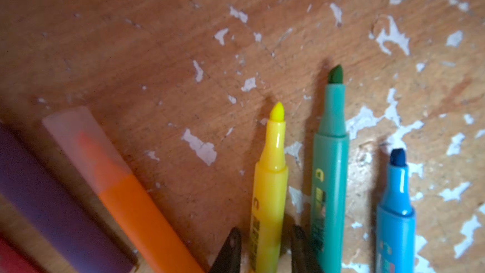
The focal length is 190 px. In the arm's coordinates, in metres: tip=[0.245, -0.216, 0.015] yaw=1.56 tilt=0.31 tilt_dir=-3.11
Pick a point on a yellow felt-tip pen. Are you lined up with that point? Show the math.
Yellow felt-tip pen: pixel (269, 189)
Spot straight below the gripper: (261, 237)
Gap right in the image ≈ 0.004 m
Gap up in the image ≈ 0.029 m
Image right, in the arm's axes = (cos(yaw), sin(yaw)) = (cos(1.56), sin(1.56)) = (0.011, 1.000)
Image up, in the arm's axes = (-sin(yaw), cos(yaw)) = (-1.000, 0.011)
Move = gap right × image right + gap up × image up = 0.004 × (0.011, 1.000) + 0.029 × (-1.000, 0.011) = (-0.029, 0.004) m
Goal = tip + move = (0.245, -0.216) + (-0.029, 0.004) = (0.216, -0.212) m
Length of the move = √((-0.029)² + 0.004²) = 0.029 m
Lined up (within 0.02 m)? 0.029 ≥ 0.02, so no
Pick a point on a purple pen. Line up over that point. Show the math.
Purple pen: pixel (49, 200)
Spot straight below the gripper: (261, 237)
Gap right in the image ≈ -0.100 m
Gap up in the image ≈ 0.021 m
Image right, in the arm's axes = (cos(yaw), sin(yaw)) = (cos(1.56), sin(1.56)) = (0.011, 1.000)
Image up, in the arm's axes = (-sin(yaw), cos(yaw)) = (-1.000, 0.011)
Move = gap right × image right + gap up × image up = -0.100 × (0.011, 1.000) + 0.021 × (-1.000, 0.011) = (-0.022, -0.100) m
Goal = tip + move = (0.245, -0.216) + (-0.022, -0.100) = (0.223, -0.316) m
Length of the move = √((-0.022)² + (-0.100)²) = 0.102 m
Already lined up (within 0.02 m)? 0.102 ≥ 0.02, so no
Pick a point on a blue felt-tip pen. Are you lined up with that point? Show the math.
Blue felt-tip pen: pixel (395, 229)
Spot straight below the gripper: (261, 237)
Gap right in the image ≈ 0.059 m
Gap up in the image ≈ 0.012 m
Image right, in the arm's axes = (cos(yaw), sin(yaw)) = (cos(1.56), sin(1.56)) = (0.011, 1.000)
Image up, in the arm's axes = (-sin(yaw), cos(yaw)) = (-1.000, 0.011)
Move = gap right × image right + gap up × image up = 0.059 × (0.011, 1.000) + 0.012 × (-1.000, 0.011) = (-0.011, 0.059) m
Goal = tip + move = (0.245, -0.216) + (-0.011, 0.059) = (0.234, -0.157) m
Length of the move = √((-0.011)² + 0.059²) = 0.060 m
Lined up (within 0.02 m)? 0.060 ≥ 0.02, so no
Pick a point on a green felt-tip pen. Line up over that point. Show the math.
Green felt-tip pen: pixel (329, 177)
Spot straight below the gripper: (261, 237)
Gap right in the image ≈ 0.029 m
Gap up in the image ≈ 0.033 m
Image right, in the arm's axes = (cos(yaw), sin(yaw)) = (cos(1.56), sin(1.56)) = (0.011, 1.000)
Image up, in the arm's axes = (-sin(yaw), cos(yaw)) = (-1.000, 0.011)
Move = gap right × image right + gap up × image up = 0.029 × (0.011, 1.000) + 0.033 × (-1.000, 0.011) = (-0.033, 0.029) m
Goal = tip + move = (0.245, -0.216) + (-0.033, 0.029) = (0.212, -0.187) m
Length of the move = √((-0.033)² + 0.029²) = 0.044 m
Already lined up (within 0.02 m)? 0.044 ≥ 0.02, so no
